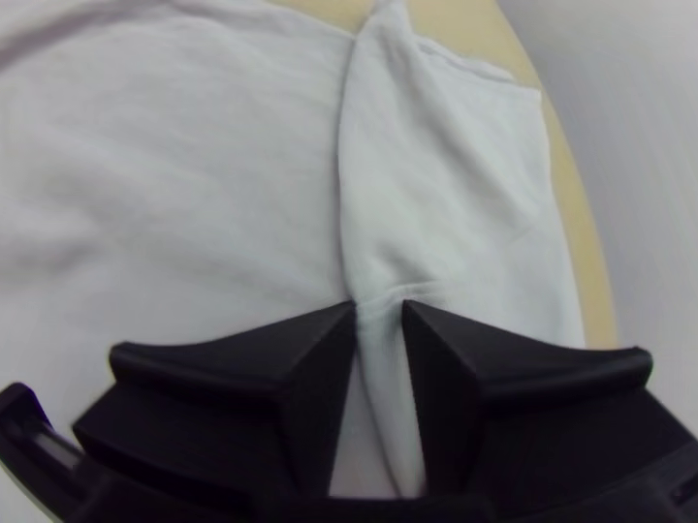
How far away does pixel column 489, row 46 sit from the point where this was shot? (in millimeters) Its depth is about 235 mm.
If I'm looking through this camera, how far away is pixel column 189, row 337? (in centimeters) That's 9.4 cm.
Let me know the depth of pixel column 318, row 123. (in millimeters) Maybe 134 mm.
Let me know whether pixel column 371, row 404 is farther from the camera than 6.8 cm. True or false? True
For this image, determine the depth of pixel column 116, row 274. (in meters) I'd estimate 0.087 m.
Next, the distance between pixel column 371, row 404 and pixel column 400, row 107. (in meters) Straight line: 0.127 m.
